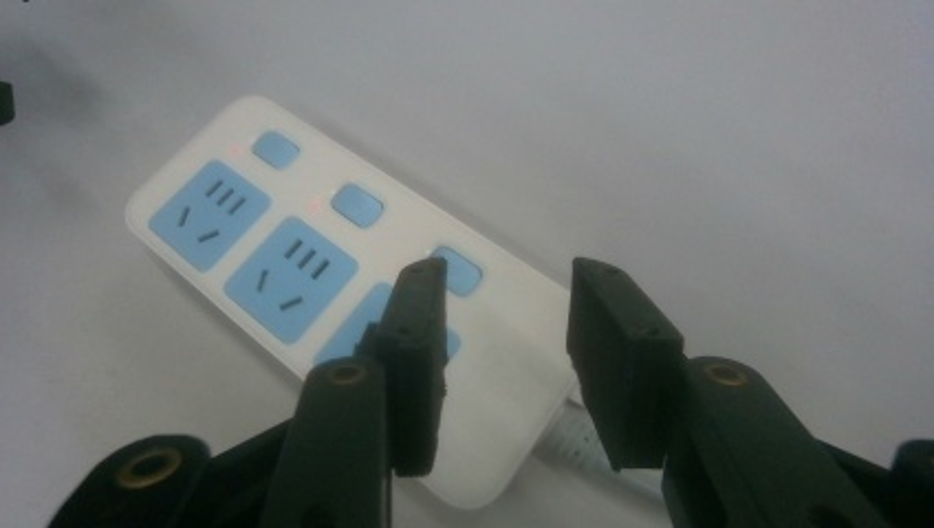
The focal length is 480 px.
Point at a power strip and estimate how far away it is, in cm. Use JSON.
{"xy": [276, 221], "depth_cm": 16.6}
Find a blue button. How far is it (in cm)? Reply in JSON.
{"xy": [274, 148], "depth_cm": 17.7}
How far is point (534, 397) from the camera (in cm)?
13.8
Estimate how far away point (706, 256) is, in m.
0.181
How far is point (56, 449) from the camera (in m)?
0.173
